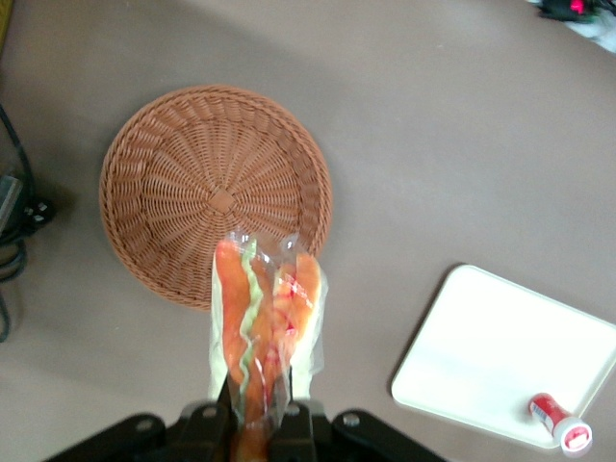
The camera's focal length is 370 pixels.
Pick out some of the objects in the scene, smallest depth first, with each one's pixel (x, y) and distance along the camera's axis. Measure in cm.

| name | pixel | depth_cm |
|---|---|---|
| round wicker basket | [194, 166] | 48.9 |
| red and white bottle | [574, 436] | 61.1 |
| white rectangular tray | [487, 344] | 63.0 |

